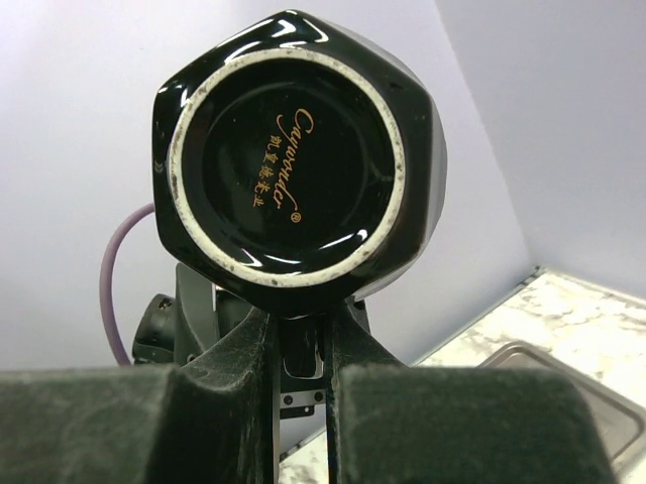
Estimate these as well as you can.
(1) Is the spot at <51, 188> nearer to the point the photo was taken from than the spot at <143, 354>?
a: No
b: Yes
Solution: a
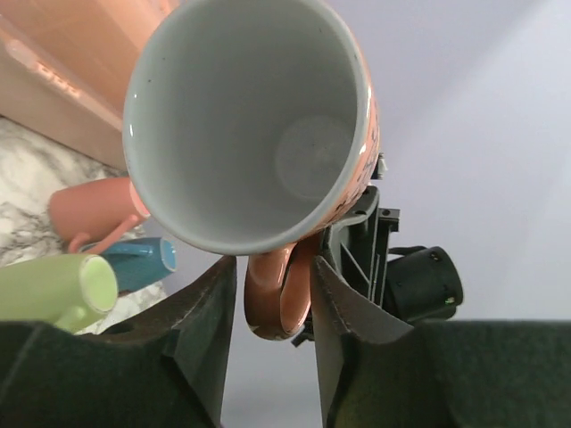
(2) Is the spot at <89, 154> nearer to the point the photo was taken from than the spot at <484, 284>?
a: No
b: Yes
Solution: b
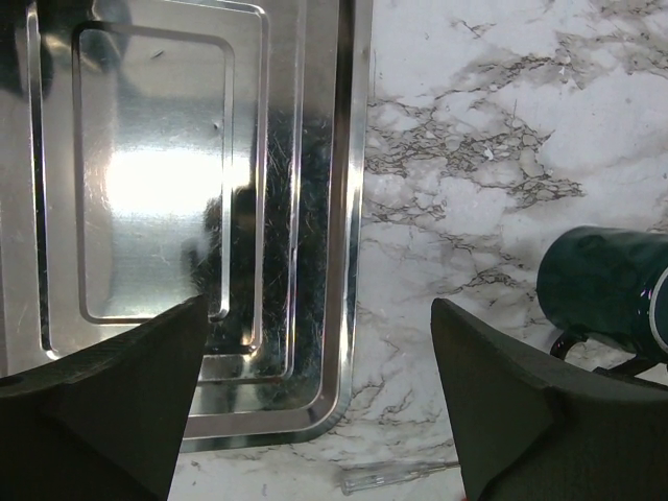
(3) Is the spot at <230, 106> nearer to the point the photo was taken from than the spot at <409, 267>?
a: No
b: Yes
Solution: b
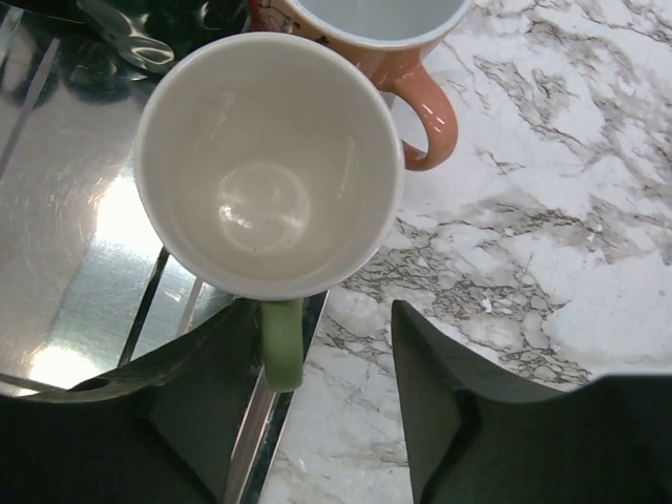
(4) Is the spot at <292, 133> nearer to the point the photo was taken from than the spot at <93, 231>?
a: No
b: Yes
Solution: b
